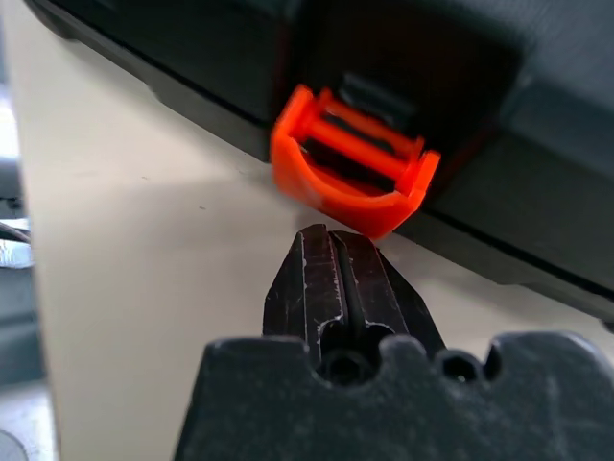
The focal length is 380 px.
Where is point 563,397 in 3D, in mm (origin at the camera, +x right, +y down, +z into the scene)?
(34, 22, 50)

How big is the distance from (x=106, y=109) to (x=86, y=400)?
0.273 ft

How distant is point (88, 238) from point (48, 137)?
34 mm

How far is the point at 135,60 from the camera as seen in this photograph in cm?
9.3

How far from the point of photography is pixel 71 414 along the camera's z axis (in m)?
0.091

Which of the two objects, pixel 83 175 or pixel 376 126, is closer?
pixel 376 126

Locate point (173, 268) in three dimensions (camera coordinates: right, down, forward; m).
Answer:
(-0.036, 0.011, 0.105)

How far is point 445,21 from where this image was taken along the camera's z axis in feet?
0.198

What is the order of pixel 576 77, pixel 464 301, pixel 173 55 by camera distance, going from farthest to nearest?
pixel 464 301 > pixel 173 55 > pixel 576 77

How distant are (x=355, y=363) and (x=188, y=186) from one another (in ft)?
0.244

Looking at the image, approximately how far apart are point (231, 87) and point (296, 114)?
0.069ft

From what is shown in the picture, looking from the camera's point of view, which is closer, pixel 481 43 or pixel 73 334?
pixel 481 43

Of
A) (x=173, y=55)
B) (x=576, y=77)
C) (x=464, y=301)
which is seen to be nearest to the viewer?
(x=576, y=77)

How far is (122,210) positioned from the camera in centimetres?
10.8

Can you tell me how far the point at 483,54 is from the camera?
0.062 meters

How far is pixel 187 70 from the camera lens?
8.5 centimetres

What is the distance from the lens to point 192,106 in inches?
4.06

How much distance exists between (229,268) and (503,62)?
0.079 m

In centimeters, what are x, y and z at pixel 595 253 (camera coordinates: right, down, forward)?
(5.7, 0.5, 7.4)

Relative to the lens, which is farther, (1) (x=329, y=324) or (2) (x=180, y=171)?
(2) (x=180, y=171)

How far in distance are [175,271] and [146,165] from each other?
34 millimetres

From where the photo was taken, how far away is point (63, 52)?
120 mm

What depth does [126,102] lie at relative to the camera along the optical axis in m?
0.118
